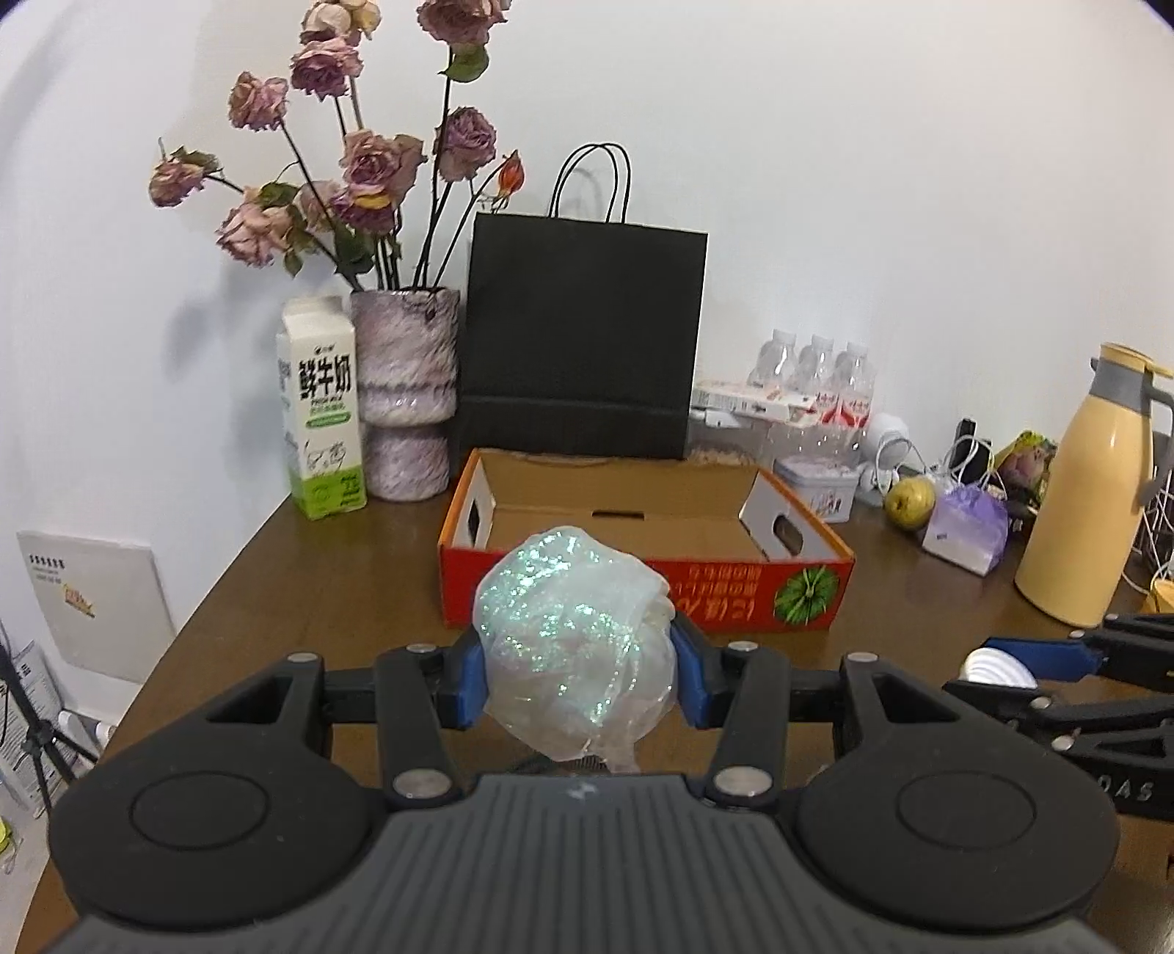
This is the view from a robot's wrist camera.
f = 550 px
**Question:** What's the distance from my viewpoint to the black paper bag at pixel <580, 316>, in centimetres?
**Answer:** 56.5 cm

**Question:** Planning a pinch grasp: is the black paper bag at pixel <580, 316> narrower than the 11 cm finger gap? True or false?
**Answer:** false

